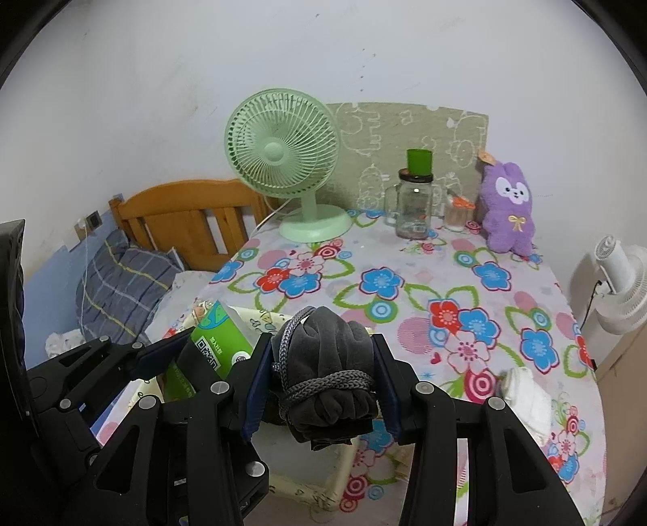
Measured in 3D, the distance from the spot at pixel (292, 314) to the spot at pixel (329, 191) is 15.6 inches.
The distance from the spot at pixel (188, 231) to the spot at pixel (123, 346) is 33.7 inches.
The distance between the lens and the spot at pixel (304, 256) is 19.3 inches.
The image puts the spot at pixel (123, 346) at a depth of 4.2 inches.
